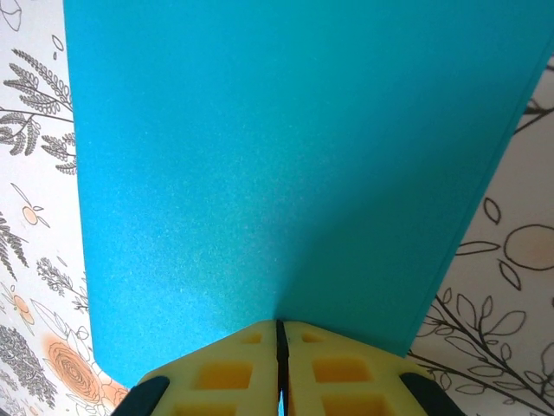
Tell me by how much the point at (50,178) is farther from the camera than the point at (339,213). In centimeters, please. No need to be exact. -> 5
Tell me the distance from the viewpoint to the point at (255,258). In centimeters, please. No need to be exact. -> 8
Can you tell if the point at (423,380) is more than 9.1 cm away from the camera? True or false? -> false
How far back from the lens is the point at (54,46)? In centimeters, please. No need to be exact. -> 9
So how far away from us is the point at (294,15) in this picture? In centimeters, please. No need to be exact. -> 6
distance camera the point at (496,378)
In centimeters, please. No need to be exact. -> 7
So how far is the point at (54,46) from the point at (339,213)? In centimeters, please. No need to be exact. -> 9
